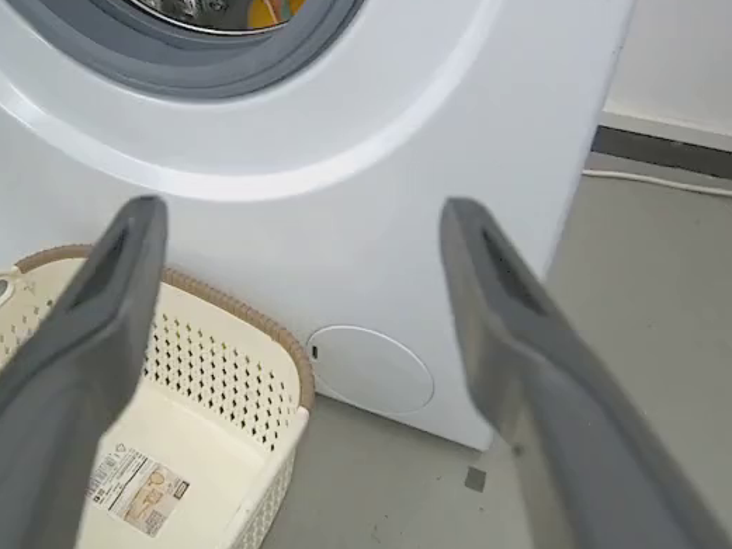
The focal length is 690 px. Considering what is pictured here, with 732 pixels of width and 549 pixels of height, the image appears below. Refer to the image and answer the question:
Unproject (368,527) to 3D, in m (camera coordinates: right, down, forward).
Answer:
(0.000, 0.213, 0.624)

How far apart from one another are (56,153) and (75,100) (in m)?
0.053

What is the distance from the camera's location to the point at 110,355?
84mm

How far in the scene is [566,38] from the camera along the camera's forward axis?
36.0cm

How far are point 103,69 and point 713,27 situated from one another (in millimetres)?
729

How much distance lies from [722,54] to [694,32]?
0.146 ft

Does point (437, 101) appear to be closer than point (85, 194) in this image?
Yes

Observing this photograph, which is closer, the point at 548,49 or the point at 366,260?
the point at 548,49

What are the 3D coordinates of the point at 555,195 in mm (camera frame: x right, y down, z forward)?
(113, -49, 432)

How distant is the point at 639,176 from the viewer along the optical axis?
972 mm

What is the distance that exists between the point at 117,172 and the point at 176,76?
113 millimetres

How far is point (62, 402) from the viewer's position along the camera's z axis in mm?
74

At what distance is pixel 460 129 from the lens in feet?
1.372

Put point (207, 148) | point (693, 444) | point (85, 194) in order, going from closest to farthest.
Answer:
point (207, 148)
point (85, 194)
point (693, 444)

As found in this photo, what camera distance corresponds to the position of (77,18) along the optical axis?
49.1 centimetres

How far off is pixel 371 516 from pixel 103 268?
578 mm

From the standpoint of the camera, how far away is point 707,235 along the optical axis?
90.8 cm

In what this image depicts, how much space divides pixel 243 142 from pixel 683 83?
66.1cm

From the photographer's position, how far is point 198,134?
51.1 centimetres

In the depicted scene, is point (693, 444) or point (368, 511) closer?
point (368, 511)

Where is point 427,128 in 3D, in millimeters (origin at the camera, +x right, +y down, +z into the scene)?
(37, -90, 425)

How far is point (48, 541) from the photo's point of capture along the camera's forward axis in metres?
0.066

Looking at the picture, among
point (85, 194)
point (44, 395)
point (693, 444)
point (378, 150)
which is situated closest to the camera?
point (44, 395)
